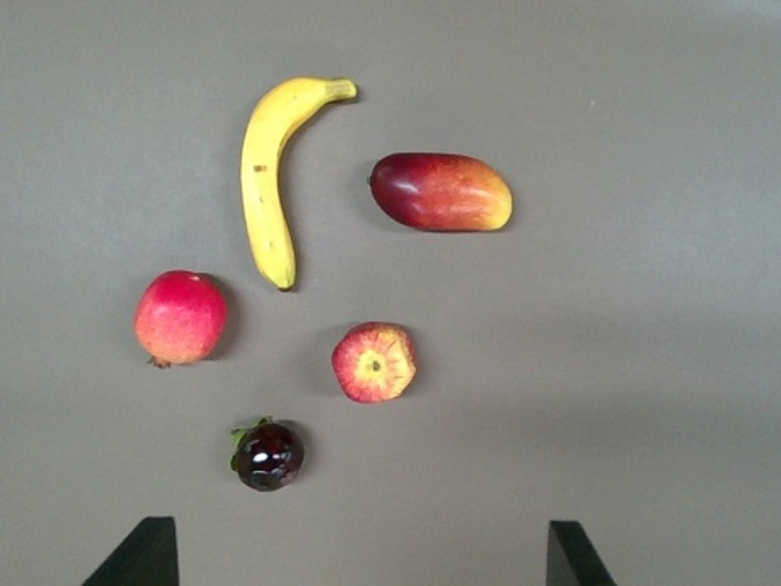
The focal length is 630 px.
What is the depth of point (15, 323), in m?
0.58
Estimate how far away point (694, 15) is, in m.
0.56
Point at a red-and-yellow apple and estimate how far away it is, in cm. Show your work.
Position in the image: (372, 357)
Endpoints: (332, 361), (414, 361)
Span in the image = 414 - 332 = 82 px
Real span: about 7.0 cm
Distance from the camera = focal length * real span / span in the image = 630 * 7.0 / 82 = 53.8 cm
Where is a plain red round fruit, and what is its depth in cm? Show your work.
Position in the image: (181, 309)
Endpoints: (156, 366), (202, 274)
Span in the image = sqrt((202 - 156)^2 + (366 - 274)^2) = 103 px
Real span: about 9.0 cm
Distance from the camera = focal length * real span / span in the image = 630 * 9.0 / 103 = 55.0 cm
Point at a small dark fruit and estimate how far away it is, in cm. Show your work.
Position in the image: (268, 450)
Endpoints: (267, 417), (267, 491)
Span in the image = 491 - 417 = 74 px
Real span: about 6.4 cm
Distance from the camera = focal length * real span / span in the image = 630 * 6.4 / 74 = 54.5 cm
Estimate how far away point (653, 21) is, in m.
0.56
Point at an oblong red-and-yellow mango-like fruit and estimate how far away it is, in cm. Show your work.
Position in the image: (440, 193)
Endpoints: (372, 192), (510, 192)
Span in the image = 510 - 372 = 138 px
Real span: about 11.7 cm
Distance from the camera = focal length * real span / span in the image = 630 * 11.7 / 138 = 53.4 cm
